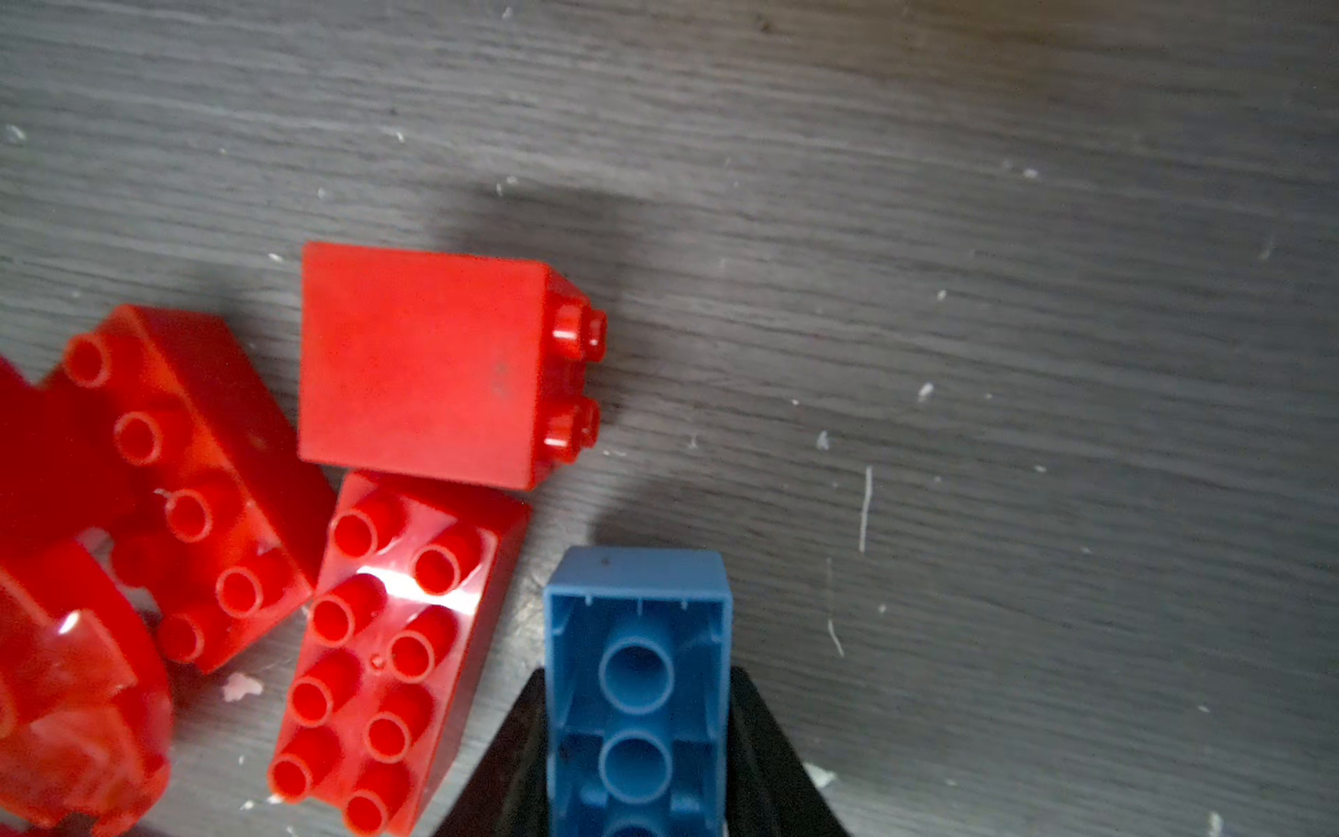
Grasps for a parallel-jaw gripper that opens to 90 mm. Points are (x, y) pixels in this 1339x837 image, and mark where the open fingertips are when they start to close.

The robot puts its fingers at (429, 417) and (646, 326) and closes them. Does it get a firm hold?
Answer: No

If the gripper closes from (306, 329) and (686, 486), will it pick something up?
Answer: Yes

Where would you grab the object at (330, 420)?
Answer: [[489, 513], [507, 213]]

